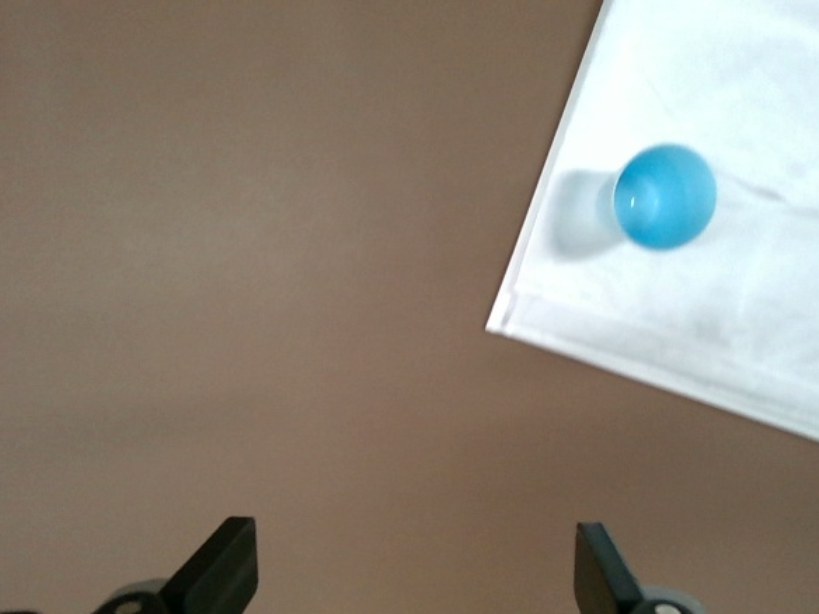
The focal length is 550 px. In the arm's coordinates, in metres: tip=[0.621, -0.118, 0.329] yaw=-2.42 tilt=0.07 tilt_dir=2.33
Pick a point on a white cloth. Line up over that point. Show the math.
White cloth: pixel (763, 321)
Where the gripper would land: (439, 353)
Offset right in the picture ≈ 0.294 m
Offset up in the picture ≈ 0.022 m
Picture right, in the arm's axes = (cos(yaw), sin(yaw)) = (cos(-2.42), sin(-2.42)) = (-0.751, -0.661)
Picture up, in the arm's axes = (-sin(yaw), cos(yaw)) = (0.661, -0.751)
Move = offset right × picture right + offset up × picture up = 0.294 × (-0.751, -0.661) + 0.022 × (0.661, -0.751) = (-0.206, -0.211) m
Target = tip + move = (0.621, -0.118) + (-0.206, -0.211) = (0.415, -0.329) m
Distance to move = √((-0.206)² + (-0.211)²) = 0.295 m
Lined up to begin with (within 0.02 m)? 0.295 ≥ 0.02, so no
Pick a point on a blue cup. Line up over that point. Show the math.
Blue cup: pixel (664, 192)
Where the gripper would land: (439, 353)
Offset right in the picture ≈ 0.184 m
Offset up in the picture ≈ 0.133 m
Picture right, in the arm's axes = (cos(yaw), sin(yaw)) = (cos(-2.42), sin(-2.42)) = (-0.751, -0.661)
Picture up, in the arm's axes = (-sin(yaw), cos(yaw)) = (0.661, -0.751)
Move = offset right × picture right + offset up × picture up = 0.184 × (-0.751, -0.661) + 0.133 × (0.661, -0.751) = (-0.050, -0.222) m
Target = tip + move = (0.621, -0.118) + (-0.050, -0.222) = (0.571, -0.340) m
Distance to move = √((-0.050)² + (-0.222)²) = 0.228 m
Lined up to begin with (within 0.02 m)? 0.228 ≥ 0.02, so no
